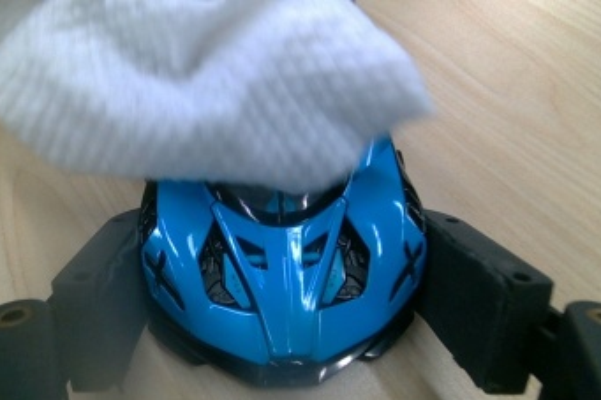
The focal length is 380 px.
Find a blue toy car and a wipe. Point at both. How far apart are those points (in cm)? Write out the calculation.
Blue toy car: at (281, 270), depth: about 7.5 cm
Wipe: at (242, 92), depth: about 8.2 cm
Difference across the image: about 3.8 cm
Depth difference = 8.2 - 7.5 = 0.7 cm
Distance = sqrt(difference across the image^2 + depth difference^2) = sqrt(3.8^2 + 0.7^2) = 3.9 cm
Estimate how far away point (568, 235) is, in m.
0.114
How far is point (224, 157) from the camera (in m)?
0.077
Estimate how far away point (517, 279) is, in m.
0.064
